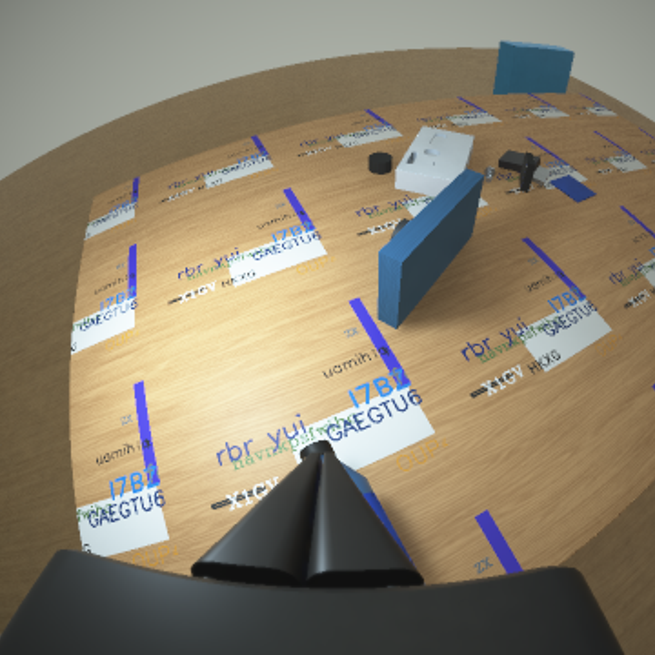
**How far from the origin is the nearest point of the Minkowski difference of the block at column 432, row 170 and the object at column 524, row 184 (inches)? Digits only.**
4

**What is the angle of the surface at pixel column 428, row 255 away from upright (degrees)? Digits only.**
0

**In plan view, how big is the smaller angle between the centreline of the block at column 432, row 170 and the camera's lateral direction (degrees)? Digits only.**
67

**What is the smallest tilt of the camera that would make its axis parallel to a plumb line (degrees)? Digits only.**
37

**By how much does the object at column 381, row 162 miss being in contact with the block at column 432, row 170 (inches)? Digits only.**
1

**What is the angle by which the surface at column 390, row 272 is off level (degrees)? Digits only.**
90

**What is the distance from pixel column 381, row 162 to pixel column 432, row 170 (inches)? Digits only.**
4

